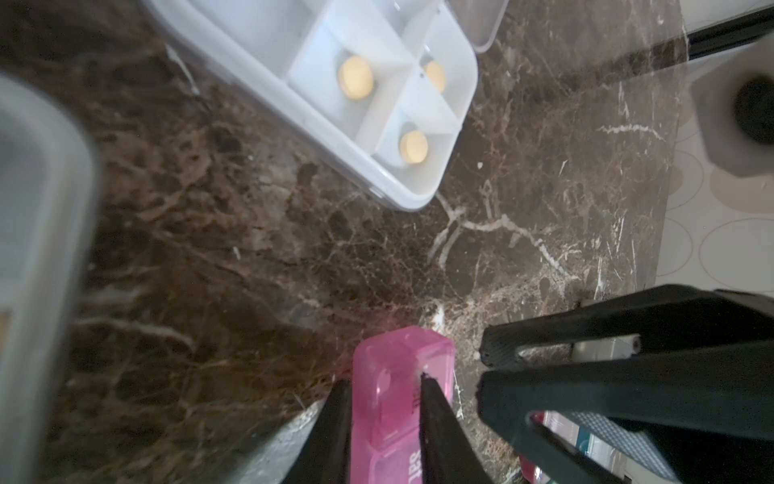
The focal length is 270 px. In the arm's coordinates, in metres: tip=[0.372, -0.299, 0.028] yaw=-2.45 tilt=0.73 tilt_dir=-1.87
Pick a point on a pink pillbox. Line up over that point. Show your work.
Pink pillbox: pixel (402, 355)
Going straight down, the gripper lands at: (383, 395)
Offset right in the picture ≈ 0.004 m
Offset up in the picture ≈ 0.015 m
Picture right, in the arm's axes = (cos(yaw), sin(yaw)) = (cos(-2.45), sin(-2.45)) = (-0.770, -0.638)
Picture up, in the arm's axes = (-sin(yaw), cos(yaw)) = (0.638, -0.770)
Move = offset right · picture right + offset up · picture up = 0.004 · (-0.770, -0.638) + 0.015 · (0.638, -0.770) = (0.006, -0.014) m
Target = tip + move = (0.372, -0.299) + (0.006, -0.014) = (0.378, -0.313) m
Distance to move = √(0.006² + (-0.014)²) = 0.015 m
Lined up already (within 0.02 m)? 0.015 < 0.02, so yes
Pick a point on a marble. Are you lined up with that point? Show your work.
Marble: pixel (210, 251)
Going straight down, the gripper lands at: (383, 395)
Offset right in the picture ≈ -0.047 m
Offset up in the picture ≈ 0.050 m
Picture right, in the arm's axes = (cos(yaw), sin(yaw)) = (cos(-2.45), sin(-2.45)) = (-0.770, -0.638)
Picture up, in the arm's axes = (-sin(yaw), cos(yaw)) = (0.638, -0.770)
Move = offset right · picture right + offset up · picture up = -0.047 · (-0.770, -0.638) + 0.050 · (0.638, -0.770) = (0.068, -0.009) m
Target = tip + move = (0.372, -0.299) + (0.068, -0.009) = (0.440, -0.308) m
Distance to move = √(0.068² + (-0.009)²) = 0.069 m
Lined up (within 0.02 m)? 0.069 ≥ 0.02, so no
